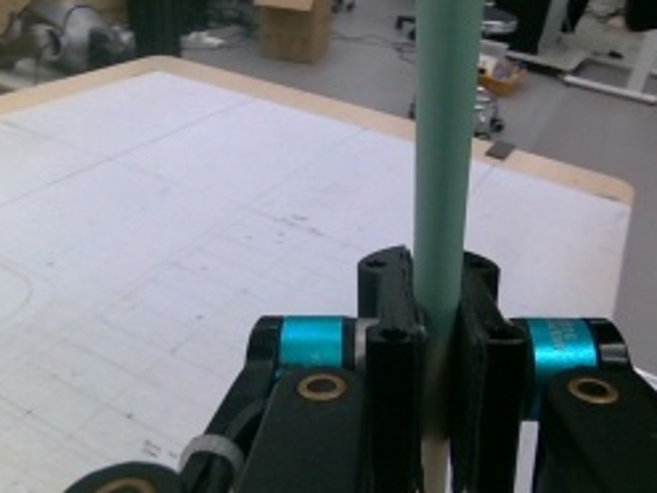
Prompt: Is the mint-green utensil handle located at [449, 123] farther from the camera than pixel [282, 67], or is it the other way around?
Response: Pixel [282, 67], it's more distant.

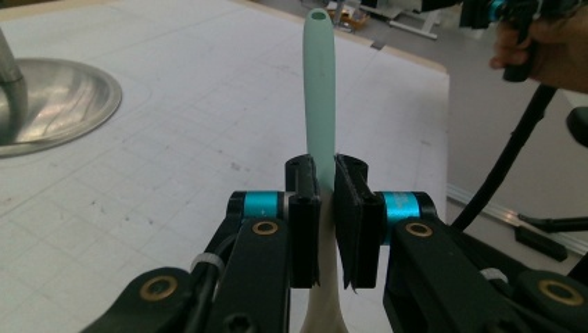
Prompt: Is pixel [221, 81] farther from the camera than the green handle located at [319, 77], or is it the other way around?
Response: Pixel [221, 81], it's more distant.

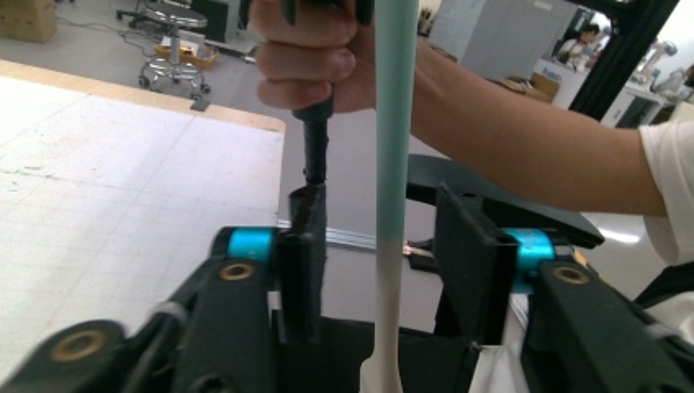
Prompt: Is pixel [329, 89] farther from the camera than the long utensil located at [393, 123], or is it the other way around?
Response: Pixel [329, 89], it's more distant.

